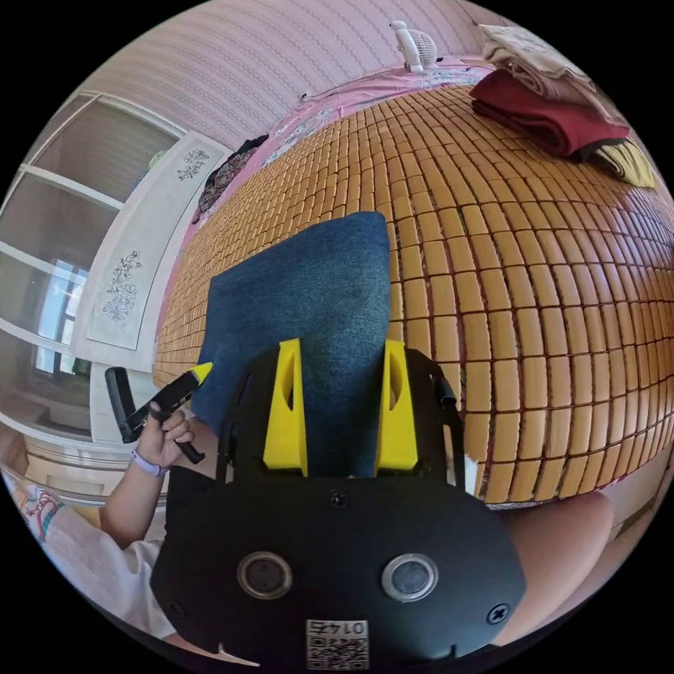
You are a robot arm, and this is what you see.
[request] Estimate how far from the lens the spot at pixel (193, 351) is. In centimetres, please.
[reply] 43.8 cm
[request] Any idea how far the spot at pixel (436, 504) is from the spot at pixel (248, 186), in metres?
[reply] 0.863 m
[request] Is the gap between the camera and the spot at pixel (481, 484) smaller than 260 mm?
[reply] yes
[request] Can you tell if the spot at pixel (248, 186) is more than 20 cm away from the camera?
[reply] yes
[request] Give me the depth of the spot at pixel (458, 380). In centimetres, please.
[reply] 13.8 cm
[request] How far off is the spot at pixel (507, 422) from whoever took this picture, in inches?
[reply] 4.3 in
